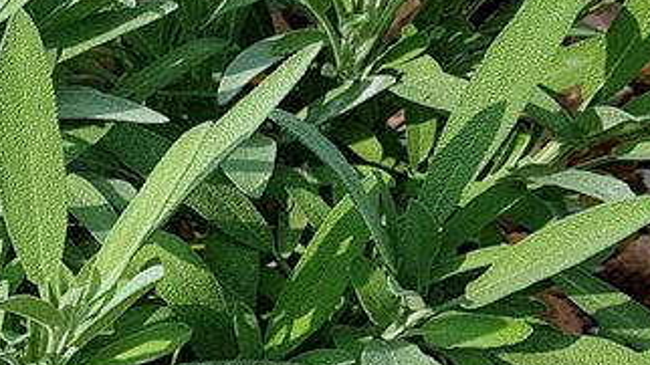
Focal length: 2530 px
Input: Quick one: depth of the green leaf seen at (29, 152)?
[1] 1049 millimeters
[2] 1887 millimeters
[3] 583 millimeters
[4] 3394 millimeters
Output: 3
